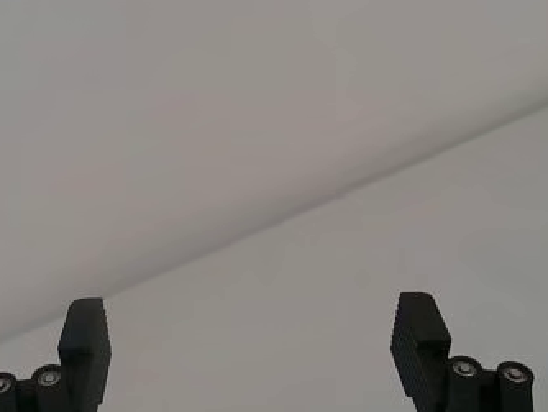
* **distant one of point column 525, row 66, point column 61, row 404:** point column 525, row 66
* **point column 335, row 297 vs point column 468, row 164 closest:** point column 335, row 297
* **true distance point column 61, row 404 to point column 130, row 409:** 256 mm
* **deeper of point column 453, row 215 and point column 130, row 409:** point column 453, row 215
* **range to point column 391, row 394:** 341 mm
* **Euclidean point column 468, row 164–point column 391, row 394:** 234 mm
